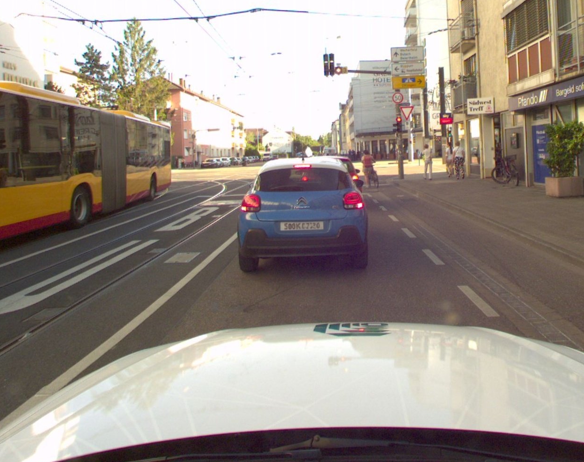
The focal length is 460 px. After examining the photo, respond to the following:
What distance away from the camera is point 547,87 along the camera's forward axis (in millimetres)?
11093

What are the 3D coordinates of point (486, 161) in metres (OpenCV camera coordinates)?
(8.04, -2.80, 17.79)

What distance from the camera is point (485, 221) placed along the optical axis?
29.1 feet

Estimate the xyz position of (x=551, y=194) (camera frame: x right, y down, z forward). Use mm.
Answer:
(6621, -877, 10954)

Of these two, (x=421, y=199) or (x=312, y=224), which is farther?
(x=421, y=199)

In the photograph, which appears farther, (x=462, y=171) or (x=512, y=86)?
(x=462, y=171)

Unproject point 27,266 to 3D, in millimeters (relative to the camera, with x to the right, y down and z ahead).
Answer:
(-3770, 425, 7295)

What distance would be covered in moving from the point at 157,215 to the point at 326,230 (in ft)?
25.9

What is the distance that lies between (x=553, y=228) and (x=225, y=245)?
5.49 m

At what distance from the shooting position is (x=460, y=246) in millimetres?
7098

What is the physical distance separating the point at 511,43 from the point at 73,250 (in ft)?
42.7

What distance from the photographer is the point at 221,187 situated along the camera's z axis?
2205cm

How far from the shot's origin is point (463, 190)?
46.2 ft

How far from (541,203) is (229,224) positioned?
6.98 meters

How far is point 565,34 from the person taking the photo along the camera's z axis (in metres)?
9.81

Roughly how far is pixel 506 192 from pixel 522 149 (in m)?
2.81

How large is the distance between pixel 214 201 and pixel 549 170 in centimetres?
1012

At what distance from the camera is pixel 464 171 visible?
1858cm

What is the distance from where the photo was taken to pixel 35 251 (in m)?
8.35

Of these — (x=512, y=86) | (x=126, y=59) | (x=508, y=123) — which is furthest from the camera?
(x=126, y=59)

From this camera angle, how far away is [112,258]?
24.3ft

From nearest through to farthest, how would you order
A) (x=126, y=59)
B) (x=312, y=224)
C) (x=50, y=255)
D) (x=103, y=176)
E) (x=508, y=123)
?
(x=312, y=224)
(x=50, y=255)
(x=103, y=176)
(x=508, y=123)
(x=126, y=59)

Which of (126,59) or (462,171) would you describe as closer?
(462,171)
